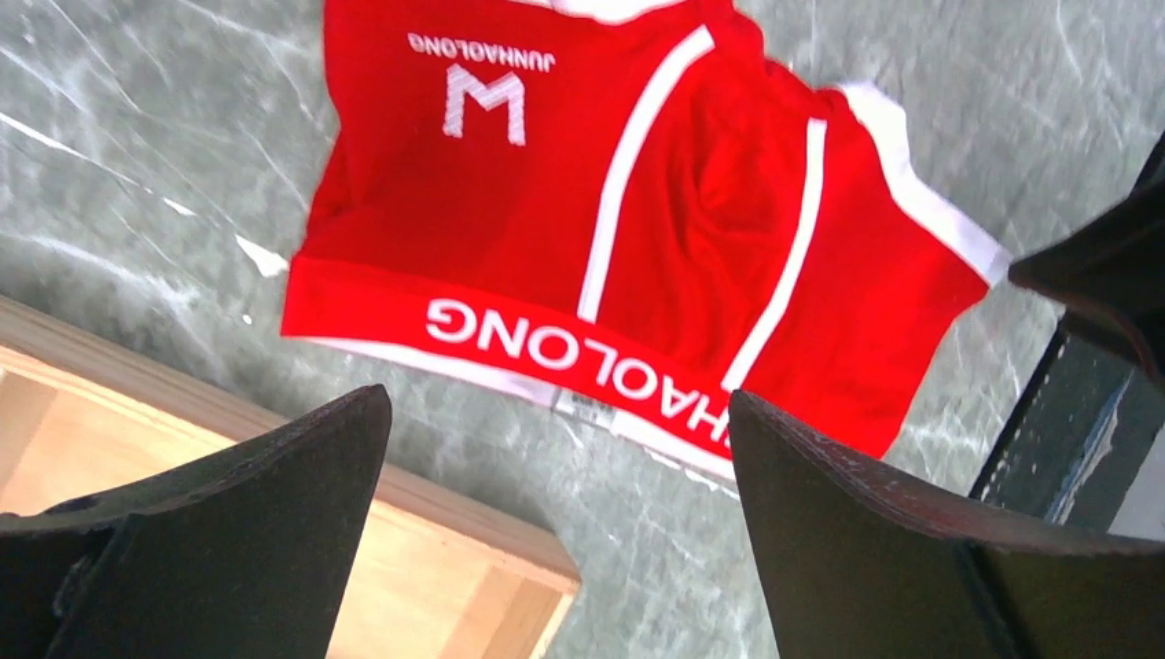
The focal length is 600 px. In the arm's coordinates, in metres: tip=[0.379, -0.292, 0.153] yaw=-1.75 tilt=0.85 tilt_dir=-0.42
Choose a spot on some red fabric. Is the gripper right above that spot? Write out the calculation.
Red fabric: at (451, 218)
Spot straight below the gripper: (493, 351)
Gap right in the picture ≈ -0.020 m
Gap up in the picture ≈ 0.059 m
Picture right, in the arm's axes = (cos(yaw), sin(yaw)) = (cos(-1.75), sin(-1.75)) = (-0.178, -0.984)
Picture up, in the arm's axes = (-sin(yaw), cos(yaw)) = (0.984, -0.178)
Move = gap right · picture right + gap up · picture up = -0.020 · (-0.178, -0.984) + 0.059 · (0.984, -0.178) = (0.062, 0.009) m
Target = tip + move = (0.379, -0.292) + (0.062, 0.009) = (0.441, -0.283) m
Distance to move = √(0.062² + 0.009²) = 0.063 m
Lined up (within 0.02 m)? 0.063 ≥ 0.02, so no
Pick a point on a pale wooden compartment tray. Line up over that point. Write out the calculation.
Pale wooden compartment tray: at (463, 584)
Spot straight below the gripper: (493, 351)
Gap right in the picture ≈ -0.015 m
Gap up in the picture ≈ -0.114 m
Picture right, in the arm's axes = (cos(yaw), sin(yaw)) = (cos(-1.75), sin(-1.75)) = (-0.178, -0.984)
Picture up, in the arm's axes = (-sin(yaw), cos(yaw)) = (0.984, -0.178)
Move = gap right · picture right + gap up · picture up = -0.015 · (-0.178, -0.984) + (-0.114) · (0.984, -0.178) = (-0.110, 0.035) m
Target = tip + move = (0.379, -0.292) + (-0.110, 0.035) = (0.269, -0.257) m
Distance to move = √((-0.110)² + 0.035²) = 0.115 m
Lined up to begin with (within 0.02 m)? 0.115 ≥ 0.02, so no
